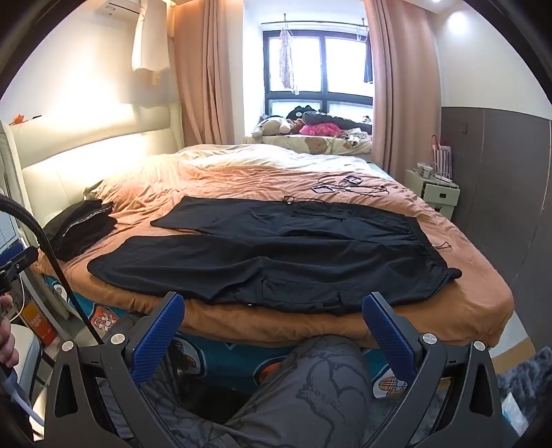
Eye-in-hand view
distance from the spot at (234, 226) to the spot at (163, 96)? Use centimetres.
about 168.1 centimetres

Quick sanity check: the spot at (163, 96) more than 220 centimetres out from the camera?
no

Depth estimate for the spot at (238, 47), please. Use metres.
about 1.297 metres

